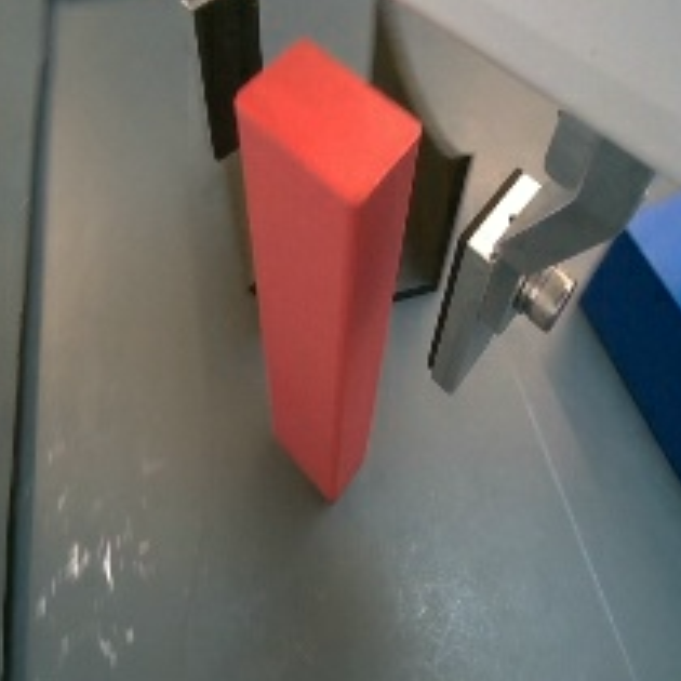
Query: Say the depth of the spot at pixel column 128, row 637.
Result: 0.209 m
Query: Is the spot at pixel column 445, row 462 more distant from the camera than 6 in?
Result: Yes
